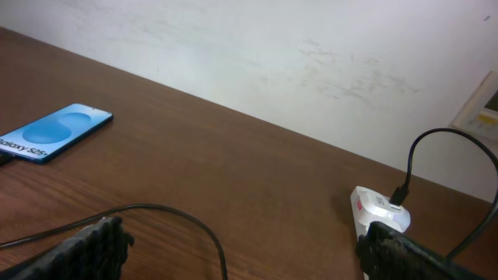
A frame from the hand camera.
**Question:** How far forward until the jaws are level with the phone at pixel <43, 138>? Roughly is fine. Answer in a sentence.
**Answer:** The approach depth from the fingertips to the phone at pixel <43, 138> is about 24 cm.

**Question:** Identify whether the phone at pixel <43, 138> is left or right of the gripper in the image. Answer in a sentence.
**Answer:** To reach the phone at pixel <43, 138>, the hand has to go left.

